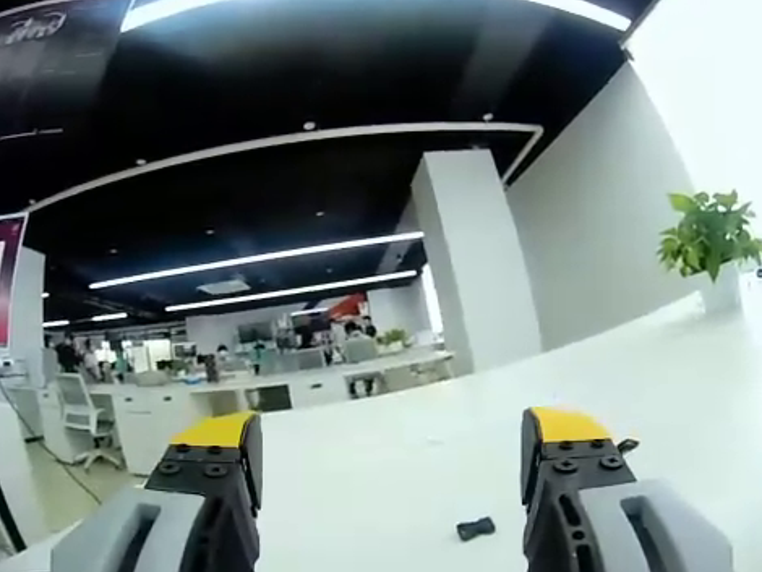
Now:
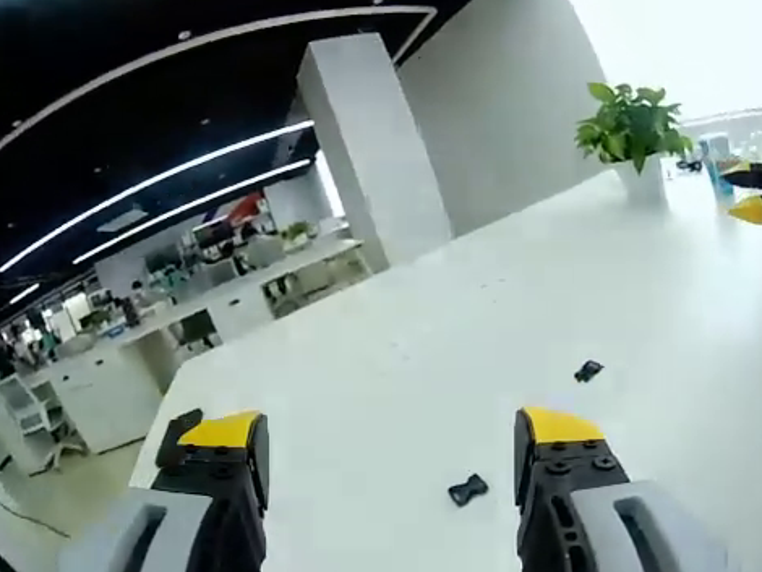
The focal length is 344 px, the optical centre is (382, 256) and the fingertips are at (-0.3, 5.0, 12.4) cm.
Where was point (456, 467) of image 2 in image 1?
[474, 511]
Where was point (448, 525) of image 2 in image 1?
[448, 554]
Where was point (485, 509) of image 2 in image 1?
[491, 544]
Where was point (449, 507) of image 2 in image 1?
[456, 542]
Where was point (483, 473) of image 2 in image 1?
[493, 517]
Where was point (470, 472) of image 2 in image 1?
[482, 515]
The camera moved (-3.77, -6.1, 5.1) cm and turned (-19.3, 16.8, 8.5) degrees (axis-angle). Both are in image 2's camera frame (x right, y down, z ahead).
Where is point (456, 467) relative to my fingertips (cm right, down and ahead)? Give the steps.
In image 1: (474, 511)
Lens distortion: too large to triangulate
Depth ≈ 25.5 cm
Right of the camera ≈ 6.4 cm
Down from the camera ≈ 18.4 cm
From the fingertips = (right, down, depth) − fingertips = (6.4, 18.4, 25.5) − (-0.3, 5.0, 12.4) = (6.7, 13.4, 13.1) cm
Between the fingers? no
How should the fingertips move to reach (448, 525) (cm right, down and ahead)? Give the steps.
In image 1: (448, 554)
Lens distortion: significant, but it mostly cancels in the depth
With the camera's turn undone = (448, 554) rotated by (19.3, -16.8, -8.5) degrees = (370, 385)
Disparity in y = 385 − 525 = -140 px
Pixels from centre = 385 − 256 = 129 px
Depth = (focal length × move down − pixels from centre × move ahead) / disparity = (344 × (-6.1) − 129 × 5.1) / (-140) = (-2098.4 − 657.9) / (-140) = -2756.3 / (-140) = 19.7 cm
Right of the camera ≈ 4.9 cm
Down from the camera ≈ 20.3 cm
From the fingertips = (right, down, depth) − fingertips = (4.9, 20.3, 19.7) − (-0.3, 5.0, 12.4) = (5.2, 15.3, 7.3) cm
Between the fingers? no
